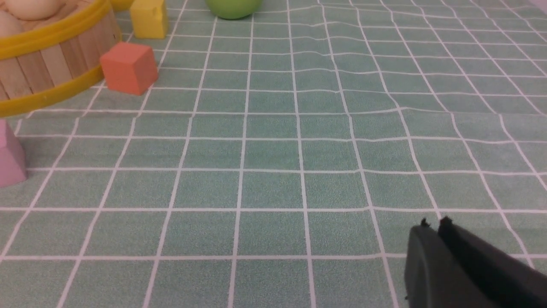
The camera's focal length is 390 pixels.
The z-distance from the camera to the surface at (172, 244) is 25 cm.
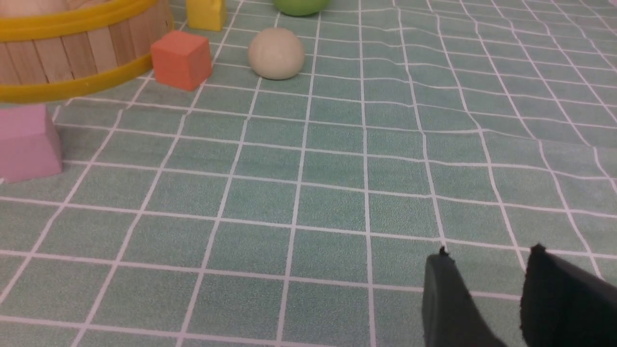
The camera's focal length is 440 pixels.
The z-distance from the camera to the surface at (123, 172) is 31 cm.
